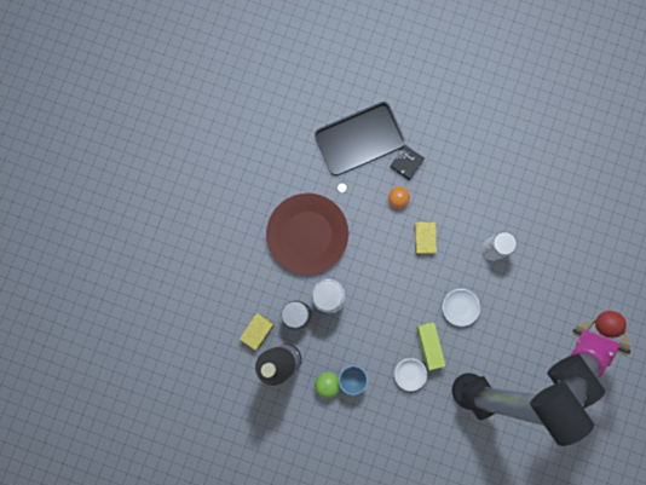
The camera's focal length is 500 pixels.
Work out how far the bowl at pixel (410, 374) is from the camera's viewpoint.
140 centimeters

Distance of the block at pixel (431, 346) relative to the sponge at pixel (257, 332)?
49 centimeters

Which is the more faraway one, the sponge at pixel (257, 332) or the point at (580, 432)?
the sponge at pixel (257, 332)

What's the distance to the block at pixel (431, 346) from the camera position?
135 centimeters

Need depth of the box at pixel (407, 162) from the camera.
147 centimeters

